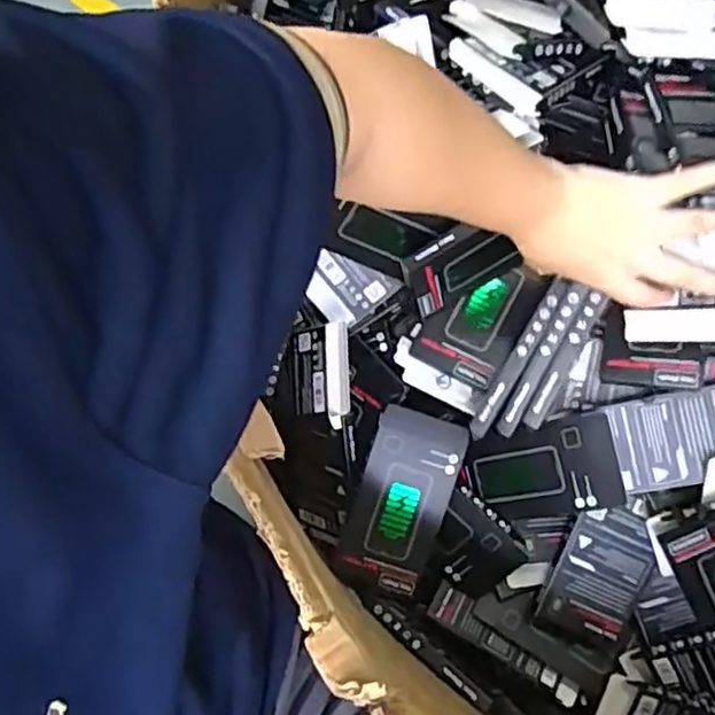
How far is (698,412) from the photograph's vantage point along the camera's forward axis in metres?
0.592

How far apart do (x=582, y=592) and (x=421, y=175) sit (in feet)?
1.355

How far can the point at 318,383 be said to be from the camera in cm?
60.0

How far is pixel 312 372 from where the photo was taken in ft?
1.982

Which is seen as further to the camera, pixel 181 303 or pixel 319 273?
pixel 319 273

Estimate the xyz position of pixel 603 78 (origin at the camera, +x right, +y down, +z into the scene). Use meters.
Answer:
(0.198, -0.224, 0.606)

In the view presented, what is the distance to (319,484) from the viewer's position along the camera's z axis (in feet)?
2.121

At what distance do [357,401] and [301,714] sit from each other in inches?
10.83

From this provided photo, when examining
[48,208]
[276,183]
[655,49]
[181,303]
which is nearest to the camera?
[48,208]

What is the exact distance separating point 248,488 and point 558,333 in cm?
29.0

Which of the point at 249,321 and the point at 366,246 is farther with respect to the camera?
the point at 366,246

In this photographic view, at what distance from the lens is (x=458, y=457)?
61.2 centimetres

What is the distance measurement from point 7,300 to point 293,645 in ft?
1.130

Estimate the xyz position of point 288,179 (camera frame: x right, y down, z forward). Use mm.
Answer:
(-24, -61, 254)

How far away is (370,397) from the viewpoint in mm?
628

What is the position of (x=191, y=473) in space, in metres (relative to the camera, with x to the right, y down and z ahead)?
(-0.059, 0.041, 0.249)

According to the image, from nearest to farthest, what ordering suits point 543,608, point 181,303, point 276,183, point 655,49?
point 181,303
point 276,183
point 655,49
point 543,608

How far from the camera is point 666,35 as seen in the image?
536mm

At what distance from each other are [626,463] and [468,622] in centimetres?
20.1

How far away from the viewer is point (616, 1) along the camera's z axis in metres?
0.523

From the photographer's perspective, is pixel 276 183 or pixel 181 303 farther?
pixel 276 183

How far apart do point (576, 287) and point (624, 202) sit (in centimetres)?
7.6

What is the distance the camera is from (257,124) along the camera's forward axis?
24.1 cm
